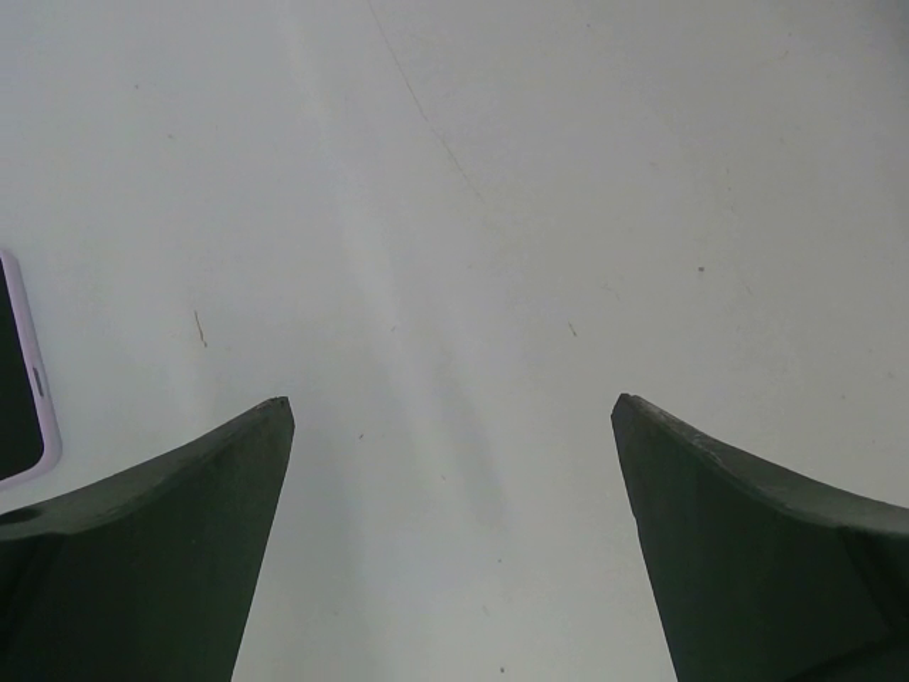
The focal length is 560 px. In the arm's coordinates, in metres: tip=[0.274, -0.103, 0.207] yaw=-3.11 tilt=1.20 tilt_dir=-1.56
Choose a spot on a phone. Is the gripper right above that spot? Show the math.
Phone: pixel (30, 434)
Going straight down, the gripper lands at: (439, 475)
Gap right in the picture ≈ -0.235 m
Gap up in the picture ≈ 0.021 m
Picture right, in the arm's axes = (cos(yaw), sin(yaw)) = (cos(-3.11), sin(-3.11)) = (-1.000, -0.032)
Picture up, in the arm's axes = (-sin(yaw), cos(yaw)) = (0.032, -1.000)
Move = gap right × picture right + gap up × picture up = -0.235 × (-1.000, -0.032) + 0.021 × (0.032, -1.000) = (0.236, -0.013) m
Target = tip + move = (0.274, -0.103) + (0.236, -0.013) = (0.510, -0.116) m
Distance to move = √(0.236² + (-0.013)²) = 0.236 m
Lined up (within 0.02 m)? 0.236 ≥ 0.02, so no
